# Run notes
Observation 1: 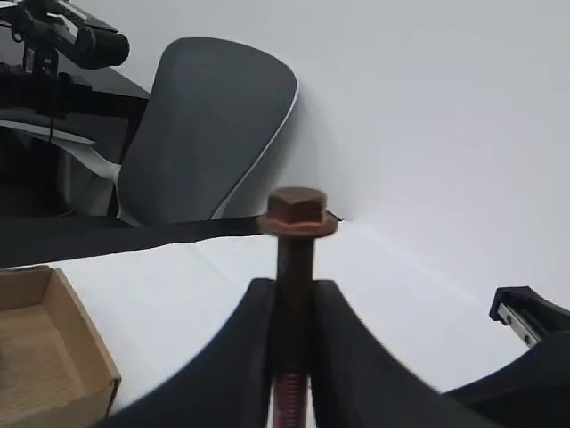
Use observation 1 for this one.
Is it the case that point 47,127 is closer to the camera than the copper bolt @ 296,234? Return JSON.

{"answer": false}

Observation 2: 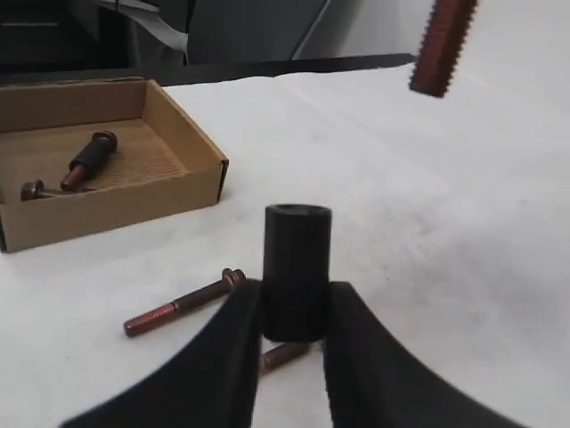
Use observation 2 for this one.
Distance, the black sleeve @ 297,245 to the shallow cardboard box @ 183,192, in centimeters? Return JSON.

{"answer_cm": 22.8}

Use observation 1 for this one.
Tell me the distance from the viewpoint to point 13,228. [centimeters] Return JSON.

{"answer_cm": 105.6}

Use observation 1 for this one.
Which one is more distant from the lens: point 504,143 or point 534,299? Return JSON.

{"answer": "point 504,143"}

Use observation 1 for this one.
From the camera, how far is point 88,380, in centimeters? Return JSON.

{"answer_cm": 35.2}

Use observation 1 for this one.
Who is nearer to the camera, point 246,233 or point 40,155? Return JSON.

{"answer": "point 246,233"}

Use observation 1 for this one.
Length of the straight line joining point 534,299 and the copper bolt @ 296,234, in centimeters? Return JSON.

{"answer_cm": 18.2}

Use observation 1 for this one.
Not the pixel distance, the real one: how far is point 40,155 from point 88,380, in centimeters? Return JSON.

{"answer_cm": 195.3}

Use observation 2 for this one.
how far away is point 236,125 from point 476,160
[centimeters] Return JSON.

{"answer_cm": 28.5}

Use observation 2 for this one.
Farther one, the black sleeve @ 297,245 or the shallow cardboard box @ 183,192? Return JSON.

{"answer": "shallow cardboard box"}

